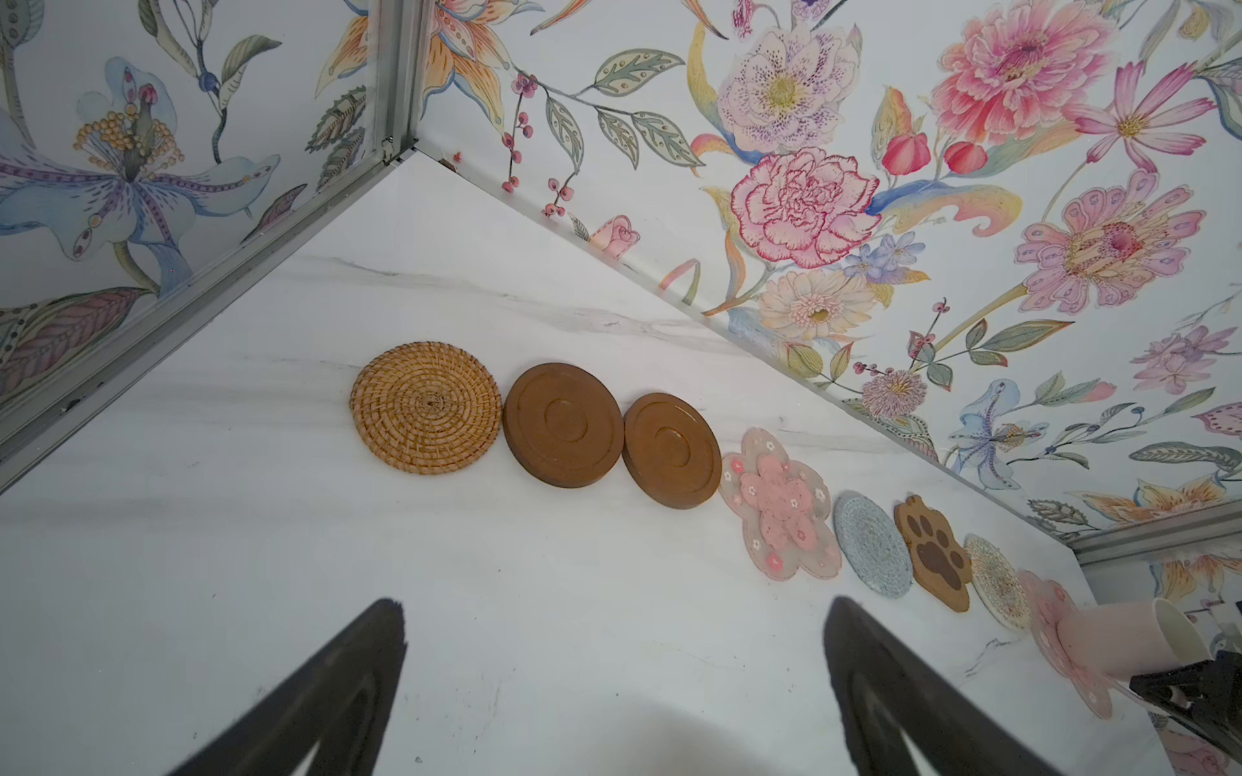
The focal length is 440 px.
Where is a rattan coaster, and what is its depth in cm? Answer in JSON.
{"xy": [424, 399], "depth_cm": 33.5}
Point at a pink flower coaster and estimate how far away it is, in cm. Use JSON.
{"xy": [773, 489], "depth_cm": 46.2}
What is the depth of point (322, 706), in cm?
7.0
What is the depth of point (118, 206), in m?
0.279
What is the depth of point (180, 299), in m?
0.346
